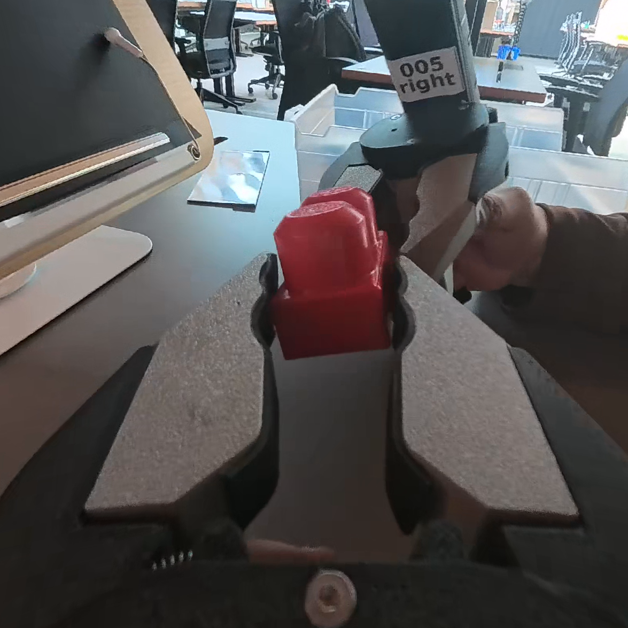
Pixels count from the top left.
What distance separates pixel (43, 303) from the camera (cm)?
About 30.6 centimeters
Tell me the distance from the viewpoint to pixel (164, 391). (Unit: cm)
About 8.4 centimeters
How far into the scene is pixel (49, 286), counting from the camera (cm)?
About 32.3 centimeters
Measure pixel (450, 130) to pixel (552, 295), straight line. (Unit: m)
About 0.153 meters
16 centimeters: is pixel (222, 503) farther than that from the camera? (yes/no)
No
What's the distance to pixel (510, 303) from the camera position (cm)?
About 32.8 centimeters
